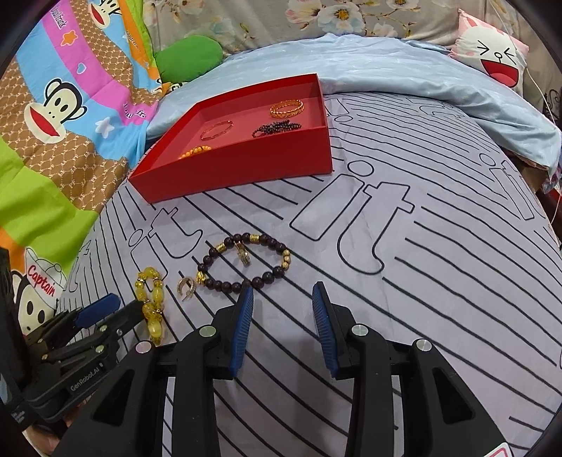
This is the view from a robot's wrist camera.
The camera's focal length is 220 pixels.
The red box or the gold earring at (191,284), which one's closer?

gold earring

